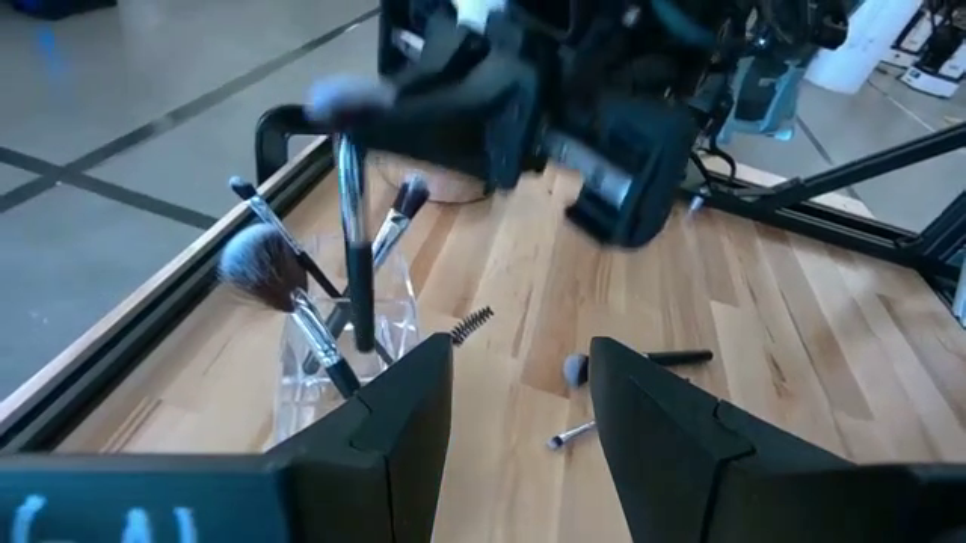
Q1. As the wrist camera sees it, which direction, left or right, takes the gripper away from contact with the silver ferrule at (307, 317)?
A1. right

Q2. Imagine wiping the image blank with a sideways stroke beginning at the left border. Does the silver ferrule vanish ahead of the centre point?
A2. yes

